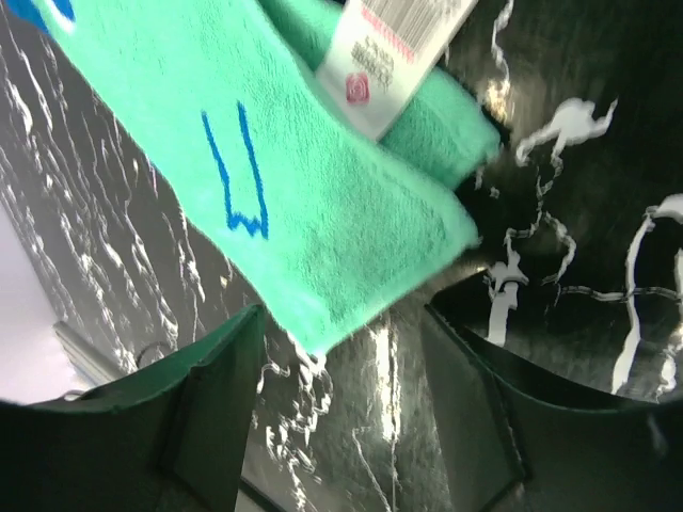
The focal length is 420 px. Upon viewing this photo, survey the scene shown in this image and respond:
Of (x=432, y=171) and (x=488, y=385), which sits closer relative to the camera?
(x=488, y=385)

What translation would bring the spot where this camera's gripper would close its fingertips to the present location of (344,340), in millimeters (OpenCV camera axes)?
(1, 17, 41)

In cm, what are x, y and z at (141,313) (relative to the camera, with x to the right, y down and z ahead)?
(-17.4, 4.5, 35.4)

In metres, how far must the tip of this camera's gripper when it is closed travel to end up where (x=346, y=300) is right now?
0.01

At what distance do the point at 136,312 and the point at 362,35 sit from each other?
0.33 m

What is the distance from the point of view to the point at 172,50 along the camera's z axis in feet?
0.57

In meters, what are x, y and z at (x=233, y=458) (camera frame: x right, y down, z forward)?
(-0.030, 0.052, 0.109)

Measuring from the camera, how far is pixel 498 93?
0.11 m

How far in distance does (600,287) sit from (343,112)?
88mm

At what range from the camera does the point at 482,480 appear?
0.08 m

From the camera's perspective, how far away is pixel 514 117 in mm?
105

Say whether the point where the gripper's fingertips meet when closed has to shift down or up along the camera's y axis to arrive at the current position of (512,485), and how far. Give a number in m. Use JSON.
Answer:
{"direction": "down", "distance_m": 0.018}

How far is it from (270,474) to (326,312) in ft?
0.69

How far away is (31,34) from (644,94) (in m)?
0.34

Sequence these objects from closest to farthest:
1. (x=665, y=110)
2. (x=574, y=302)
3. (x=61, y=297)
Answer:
(x=665, y=110) < (x=574, y=302) < (x=61, y=297)

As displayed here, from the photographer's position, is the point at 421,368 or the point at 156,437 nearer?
the point at 156,437

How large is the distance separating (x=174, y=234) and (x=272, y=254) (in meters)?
0.10

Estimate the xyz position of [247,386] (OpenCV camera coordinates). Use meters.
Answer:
(-0.029, 0.037, 0.123)

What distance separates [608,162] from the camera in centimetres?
9.7

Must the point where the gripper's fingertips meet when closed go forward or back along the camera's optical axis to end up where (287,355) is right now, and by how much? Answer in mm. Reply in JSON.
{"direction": "forward", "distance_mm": 78}

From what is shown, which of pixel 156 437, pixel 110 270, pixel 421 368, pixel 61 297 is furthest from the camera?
pixel 61 297

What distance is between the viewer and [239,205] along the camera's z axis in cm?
18.5

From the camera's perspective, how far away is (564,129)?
100 millimetres

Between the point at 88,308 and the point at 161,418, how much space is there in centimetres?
47.9

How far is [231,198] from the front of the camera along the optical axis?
18.7cm

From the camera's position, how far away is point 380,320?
169 millimetres

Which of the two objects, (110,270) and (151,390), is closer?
(151,390)
